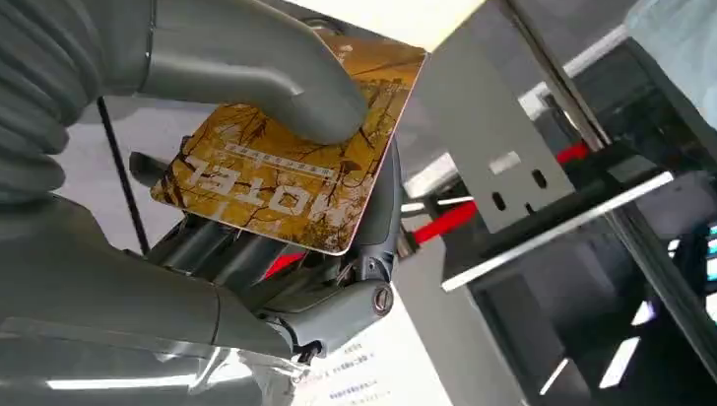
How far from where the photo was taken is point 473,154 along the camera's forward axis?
1045mm

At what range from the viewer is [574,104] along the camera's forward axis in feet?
4.21

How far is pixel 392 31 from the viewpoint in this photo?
521 millimetres

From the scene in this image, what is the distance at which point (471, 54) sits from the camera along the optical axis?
1098mm

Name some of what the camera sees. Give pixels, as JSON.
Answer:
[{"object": "golden hotel card", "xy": [279, 173]}]

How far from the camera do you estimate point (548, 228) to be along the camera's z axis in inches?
36.21

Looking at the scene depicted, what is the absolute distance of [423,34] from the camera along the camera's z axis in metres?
0.56

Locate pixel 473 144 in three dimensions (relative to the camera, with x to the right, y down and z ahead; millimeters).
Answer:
(281, -144, 1049)

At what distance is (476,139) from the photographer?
104.7cm

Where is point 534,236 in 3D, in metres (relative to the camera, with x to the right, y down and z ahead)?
(0.381, 0.072, 0.926)

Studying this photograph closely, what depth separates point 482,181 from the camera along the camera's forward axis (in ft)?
3.35
